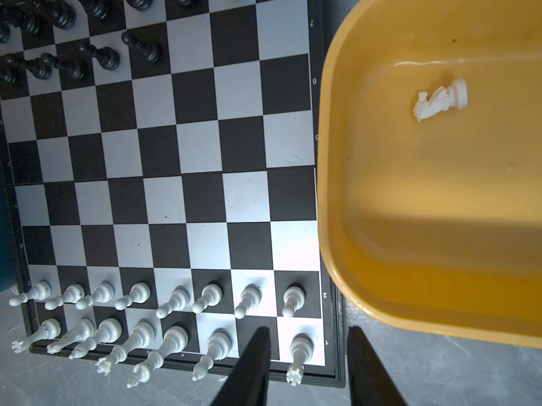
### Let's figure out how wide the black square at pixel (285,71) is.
About 3.5 centimeters.

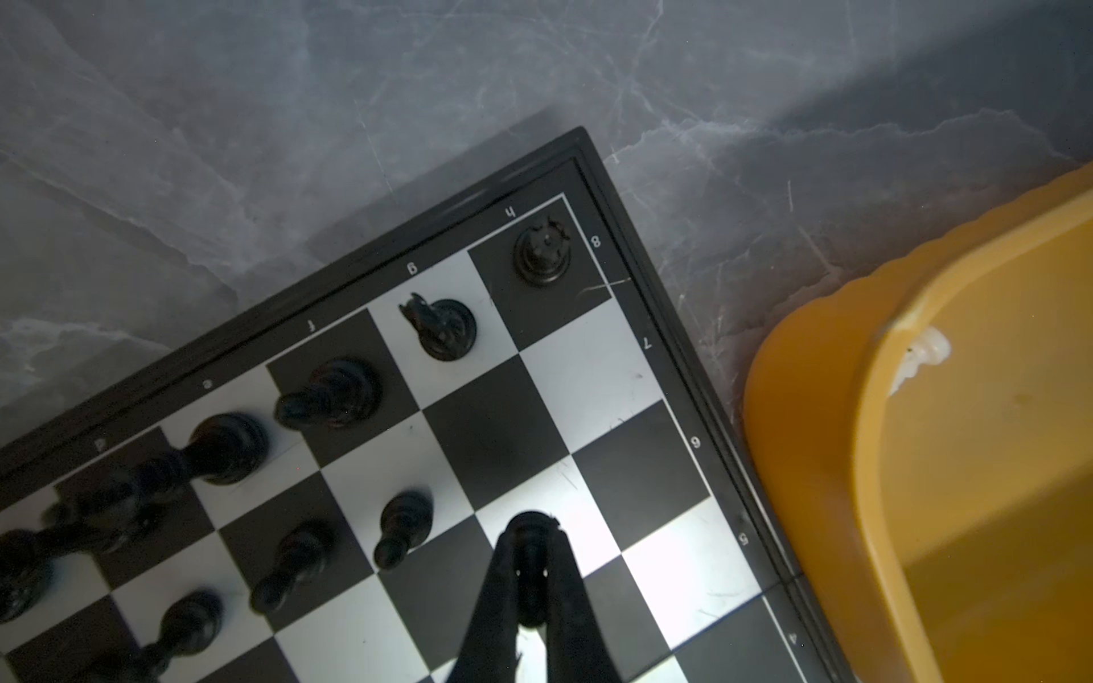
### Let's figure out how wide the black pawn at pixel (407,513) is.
About 1.4 centimeters.

